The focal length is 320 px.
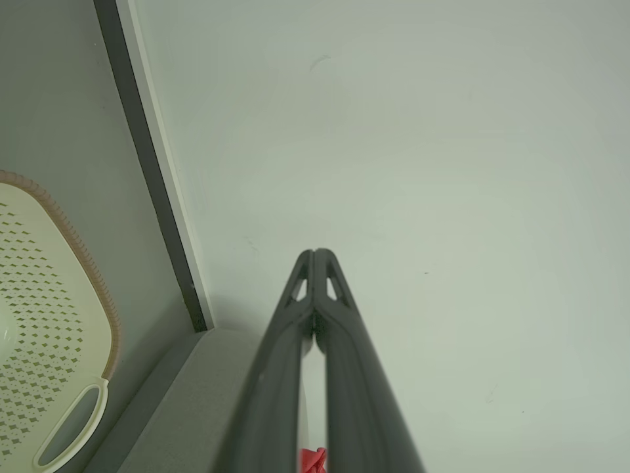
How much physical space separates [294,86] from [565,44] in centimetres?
29.5

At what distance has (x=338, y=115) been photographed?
0.413 metres

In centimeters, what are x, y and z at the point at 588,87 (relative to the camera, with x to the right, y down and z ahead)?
(29.3, -16.0, 34.1)

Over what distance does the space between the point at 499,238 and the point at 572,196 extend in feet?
0.313

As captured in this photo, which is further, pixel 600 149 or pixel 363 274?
pixel 363 274

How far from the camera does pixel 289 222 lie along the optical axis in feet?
1.629

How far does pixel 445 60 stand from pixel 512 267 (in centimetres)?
28.3

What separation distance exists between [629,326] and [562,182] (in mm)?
272

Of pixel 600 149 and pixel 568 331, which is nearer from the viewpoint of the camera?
pixel 600 149

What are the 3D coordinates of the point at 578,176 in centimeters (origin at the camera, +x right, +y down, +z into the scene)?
(31.4, -7.2, 38.0)

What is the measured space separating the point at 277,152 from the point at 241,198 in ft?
0.314

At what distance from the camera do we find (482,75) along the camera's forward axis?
1.178 feet

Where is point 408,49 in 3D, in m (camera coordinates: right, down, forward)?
(0.105, -0.209, 0.365)

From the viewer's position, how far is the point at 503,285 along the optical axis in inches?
17.96

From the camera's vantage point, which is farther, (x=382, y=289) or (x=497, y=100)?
(x=382, y=289)

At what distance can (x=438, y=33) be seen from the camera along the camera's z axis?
1.157ft

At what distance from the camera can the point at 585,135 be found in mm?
361

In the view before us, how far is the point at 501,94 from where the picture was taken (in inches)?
14.25

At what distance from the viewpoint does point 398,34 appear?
36.1 centimetres

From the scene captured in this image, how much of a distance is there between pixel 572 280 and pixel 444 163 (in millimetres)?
249

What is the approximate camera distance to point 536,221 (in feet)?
1.346
